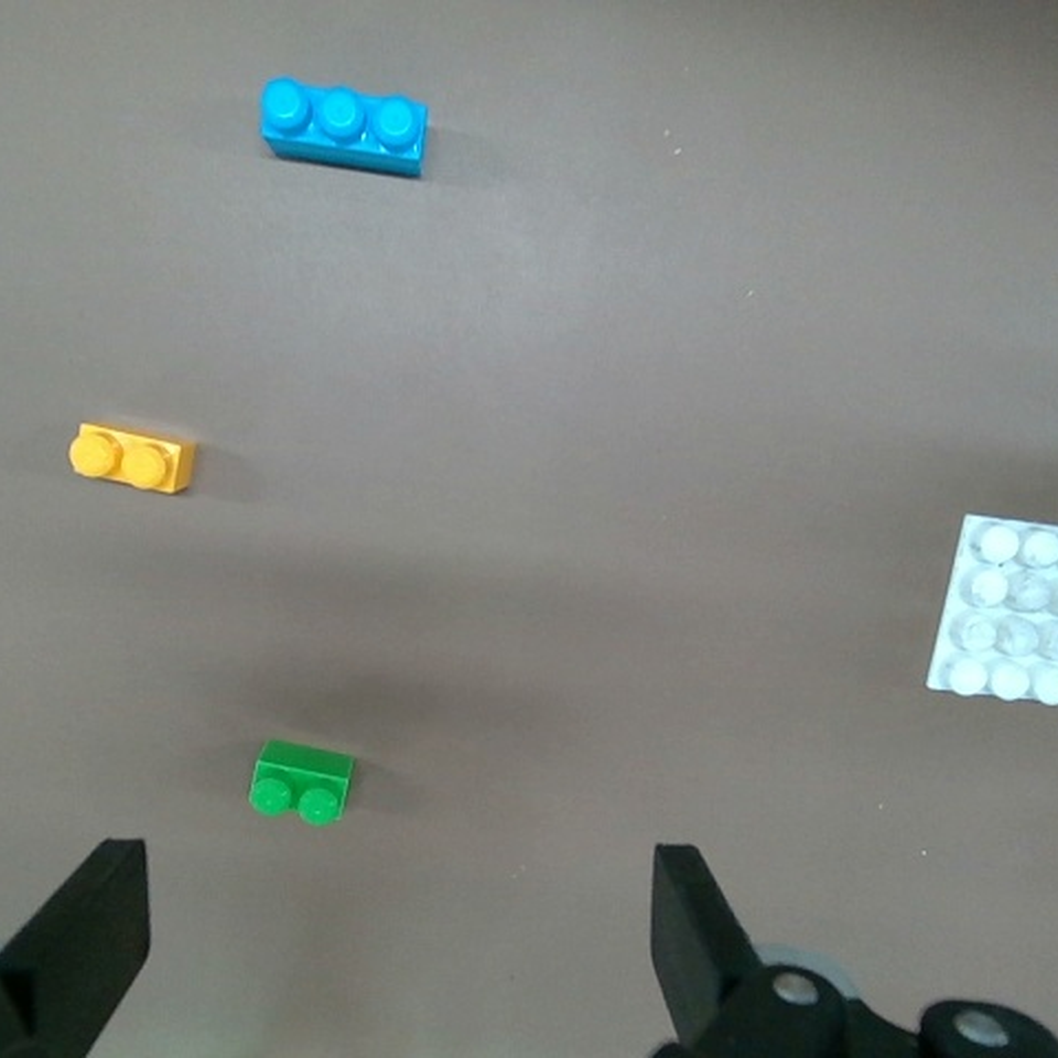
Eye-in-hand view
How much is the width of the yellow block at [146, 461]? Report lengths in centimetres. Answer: 3.6cm
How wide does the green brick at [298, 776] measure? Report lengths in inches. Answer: 2.5in
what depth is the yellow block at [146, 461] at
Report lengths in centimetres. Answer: 51.9cm
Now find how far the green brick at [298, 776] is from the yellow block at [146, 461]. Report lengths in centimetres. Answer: 22.8cm
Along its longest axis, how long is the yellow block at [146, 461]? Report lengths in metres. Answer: 0.071m
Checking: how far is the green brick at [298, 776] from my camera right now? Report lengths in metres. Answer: 0.571m
